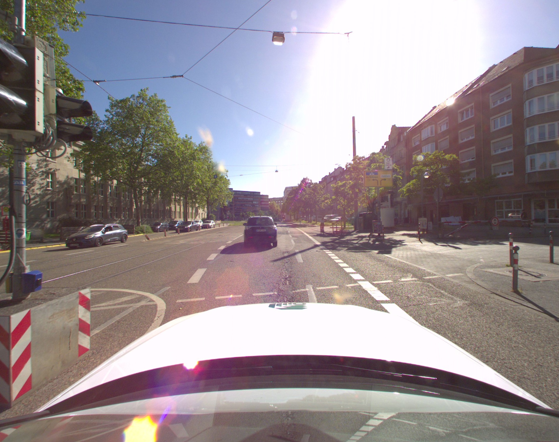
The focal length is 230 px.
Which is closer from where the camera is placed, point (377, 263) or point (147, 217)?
point (377, 263)

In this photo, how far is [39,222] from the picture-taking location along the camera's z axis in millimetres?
26754

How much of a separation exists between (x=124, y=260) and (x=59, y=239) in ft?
63.2

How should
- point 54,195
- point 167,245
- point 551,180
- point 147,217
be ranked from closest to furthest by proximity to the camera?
1. point 167,245
2. point 551,180
3. point 54,195
4. point 147,217

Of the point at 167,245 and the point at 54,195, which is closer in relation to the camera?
the point at 167,245

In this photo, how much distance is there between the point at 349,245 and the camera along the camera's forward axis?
40.7 feet

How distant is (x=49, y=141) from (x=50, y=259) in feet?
37.0

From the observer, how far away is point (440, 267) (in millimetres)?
6570

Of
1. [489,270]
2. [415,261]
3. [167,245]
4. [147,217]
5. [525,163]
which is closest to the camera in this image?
[489,270]

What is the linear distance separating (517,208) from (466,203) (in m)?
6.05

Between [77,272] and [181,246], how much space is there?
22.5ft

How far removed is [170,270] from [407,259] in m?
7.93

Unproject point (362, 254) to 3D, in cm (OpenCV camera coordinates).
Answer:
(341, 134, 930)

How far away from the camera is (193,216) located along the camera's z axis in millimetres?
77036

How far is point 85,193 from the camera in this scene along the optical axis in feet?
111

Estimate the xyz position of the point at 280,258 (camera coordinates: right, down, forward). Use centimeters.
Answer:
(6, 139, 871)

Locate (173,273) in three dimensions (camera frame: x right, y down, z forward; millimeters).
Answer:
(-2995, 1466, 6633)

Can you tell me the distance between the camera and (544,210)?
72.7 feet

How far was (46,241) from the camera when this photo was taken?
67.4 feet

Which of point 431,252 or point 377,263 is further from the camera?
point 431,252

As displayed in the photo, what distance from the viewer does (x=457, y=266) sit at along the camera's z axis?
21.5ft

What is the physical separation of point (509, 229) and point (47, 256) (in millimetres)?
32940

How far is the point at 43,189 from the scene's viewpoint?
2719 cm
